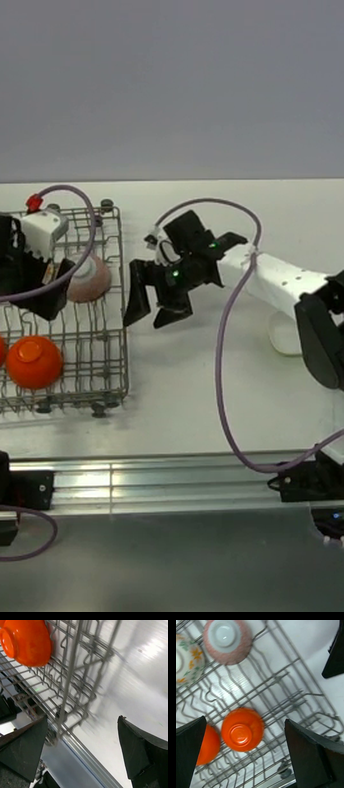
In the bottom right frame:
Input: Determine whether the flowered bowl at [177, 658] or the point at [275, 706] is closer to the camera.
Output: The flowered bowl at [177, 658]
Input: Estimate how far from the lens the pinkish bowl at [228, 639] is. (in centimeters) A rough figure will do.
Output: 28 cm
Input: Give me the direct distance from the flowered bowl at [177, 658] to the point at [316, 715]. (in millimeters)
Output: 354 mm
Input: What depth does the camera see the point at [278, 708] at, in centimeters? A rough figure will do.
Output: 36 cm
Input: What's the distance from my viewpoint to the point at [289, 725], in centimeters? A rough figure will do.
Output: 13 cm
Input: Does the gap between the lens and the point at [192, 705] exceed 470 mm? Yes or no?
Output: No
